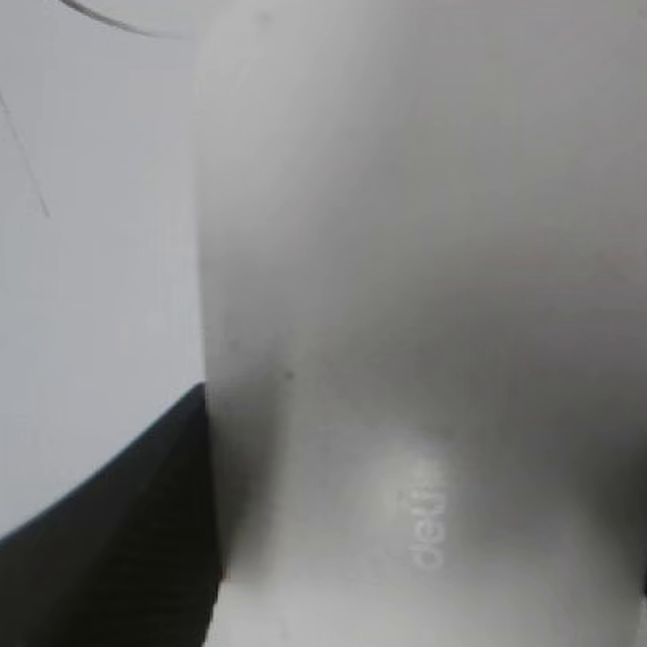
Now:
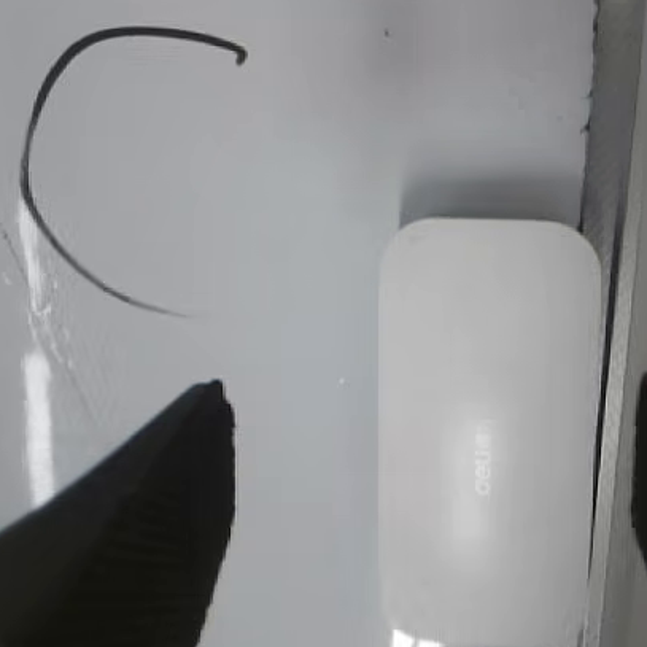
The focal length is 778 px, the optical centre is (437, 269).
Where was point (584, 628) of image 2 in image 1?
hidden
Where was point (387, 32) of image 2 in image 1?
out of view
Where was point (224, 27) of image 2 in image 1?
out of view
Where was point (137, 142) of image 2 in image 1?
out of view
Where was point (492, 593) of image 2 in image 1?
hidden
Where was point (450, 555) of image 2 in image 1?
hidden
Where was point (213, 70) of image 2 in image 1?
out of view
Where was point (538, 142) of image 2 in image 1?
out of view
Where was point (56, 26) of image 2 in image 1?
out of view
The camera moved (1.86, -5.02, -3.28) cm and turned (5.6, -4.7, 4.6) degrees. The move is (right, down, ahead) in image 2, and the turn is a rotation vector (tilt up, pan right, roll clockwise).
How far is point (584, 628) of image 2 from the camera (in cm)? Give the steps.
Same point in image 1: hidden, so can't triangulate
Depth by eye ~ 27.0 cm
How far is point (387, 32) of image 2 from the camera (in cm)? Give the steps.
Same point in image 1: out of view, so can't triangulate
Depth by eye ~ 23.9 cm
